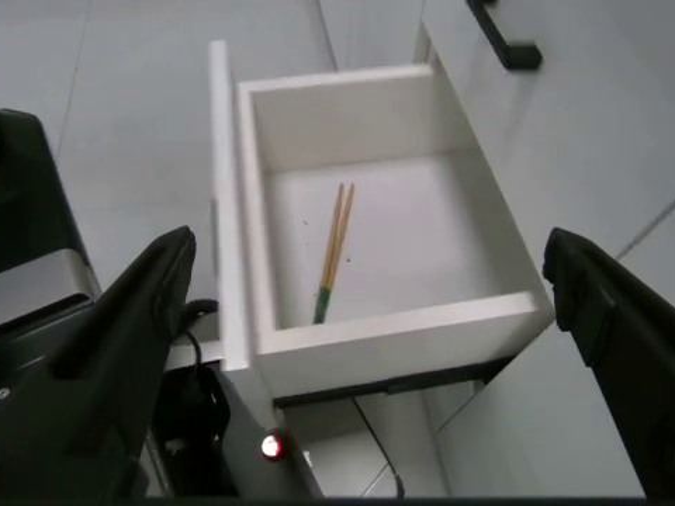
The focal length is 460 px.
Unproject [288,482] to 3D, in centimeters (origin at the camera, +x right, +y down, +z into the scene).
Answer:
(-5.8, 27.3, 53.8)

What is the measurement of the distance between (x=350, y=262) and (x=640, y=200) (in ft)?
1.132

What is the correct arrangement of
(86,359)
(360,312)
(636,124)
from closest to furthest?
(86,359)
(636,124)
(360,312)

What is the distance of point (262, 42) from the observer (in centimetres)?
125.2

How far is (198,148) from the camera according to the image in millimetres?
1074

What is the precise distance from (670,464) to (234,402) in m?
0.567

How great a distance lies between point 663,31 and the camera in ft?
0.664

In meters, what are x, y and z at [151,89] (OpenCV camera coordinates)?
(-0.489, -0.428, 1.189)

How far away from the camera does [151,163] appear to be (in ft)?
3.470

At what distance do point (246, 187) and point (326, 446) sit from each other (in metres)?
0.336

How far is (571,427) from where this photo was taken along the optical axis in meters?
0.312

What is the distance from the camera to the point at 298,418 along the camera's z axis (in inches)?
22.86

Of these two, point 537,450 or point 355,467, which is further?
point 355,467

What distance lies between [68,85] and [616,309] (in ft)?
4.761

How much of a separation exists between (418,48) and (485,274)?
0.911 ft

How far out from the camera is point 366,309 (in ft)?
1.669

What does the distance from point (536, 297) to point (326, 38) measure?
3.612 feet

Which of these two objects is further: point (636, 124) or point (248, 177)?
point (248, 177)

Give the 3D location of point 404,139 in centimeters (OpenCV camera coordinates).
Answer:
(8.6, -14.7, 59.4)

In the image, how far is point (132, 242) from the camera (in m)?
0.954

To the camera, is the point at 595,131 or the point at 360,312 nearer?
the point at 595,131

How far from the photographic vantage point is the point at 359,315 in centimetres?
50.6

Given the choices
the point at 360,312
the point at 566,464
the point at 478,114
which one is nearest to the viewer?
the point at 566,464
